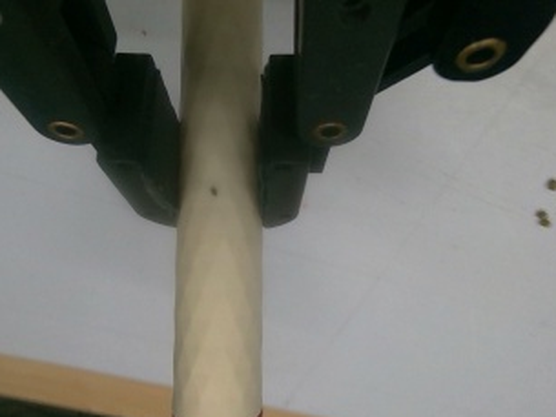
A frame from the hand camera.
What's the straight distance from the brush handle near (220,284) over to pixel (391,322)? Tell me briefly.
~19.8 cm

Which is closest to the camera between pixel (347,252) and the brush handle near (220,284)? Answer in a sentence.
The brush handle near (220,284) is nearer the lens.

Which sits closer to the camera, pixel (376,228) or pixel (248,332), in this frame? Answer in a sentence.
Pixel (248,332) is closest.

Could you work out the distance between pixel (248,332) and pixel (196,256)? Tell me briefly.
~2.1 cm

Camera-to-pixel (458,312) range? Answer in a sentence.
The depth is 25.3 cm.

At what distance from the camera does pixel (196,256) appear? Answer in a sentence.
I'd estimate 8.9 cm.

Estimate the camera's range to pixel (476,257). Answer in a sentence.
I'd estimate 22.8 cm.

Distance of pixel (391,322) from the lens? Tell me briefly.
Around 25.8 cm.

